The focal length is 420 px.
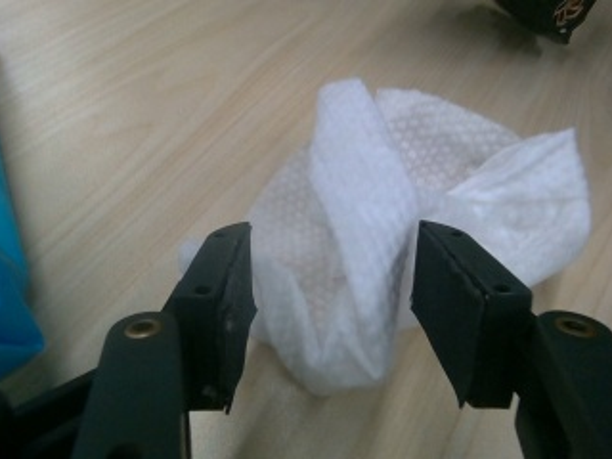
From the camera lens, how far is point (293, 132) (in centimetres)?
17.6

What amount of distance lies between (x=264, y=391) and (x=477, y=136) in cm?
9.1

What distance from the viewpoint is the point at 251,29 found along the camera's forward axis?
0.704 feet

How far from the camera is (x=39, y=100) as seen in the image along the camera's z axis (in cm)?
17.4

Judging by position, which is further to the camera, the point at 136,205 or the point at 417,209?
the point at 136,205

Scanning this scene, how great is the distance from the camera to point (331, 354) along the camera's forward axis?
8.7 centimetres

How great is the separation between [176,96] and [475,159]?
13.1 centimetres

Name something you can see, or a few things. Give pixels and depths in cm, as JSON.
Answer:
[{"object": "crumpled white wipe", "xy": [396, 220], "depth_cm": 9.1}]

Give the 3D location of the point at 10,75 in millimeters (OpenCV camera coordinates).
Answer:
(-133, -69, 181)

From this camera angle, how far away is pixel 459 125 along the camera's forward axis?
0.110 m

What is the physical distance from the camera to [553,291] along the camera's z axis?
145 millimetres

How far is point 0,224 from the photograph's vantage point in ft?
0.405

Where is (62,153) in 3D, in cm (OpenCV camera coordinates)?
(-9.5, -3.0, 15.9)

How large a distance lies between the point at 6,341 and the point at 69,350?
0.024m

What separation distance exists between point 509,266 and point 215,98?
0.138 meters

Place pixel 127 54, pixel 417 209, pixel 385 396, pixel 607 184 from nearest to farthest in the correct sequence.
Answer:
pixel 417 209 → pixel 385 396 → pixel 607 184 → pixel 127 54

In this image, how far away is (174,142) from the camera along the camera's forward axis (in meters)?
0.167

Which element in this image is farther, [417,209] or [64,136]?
[64,136]
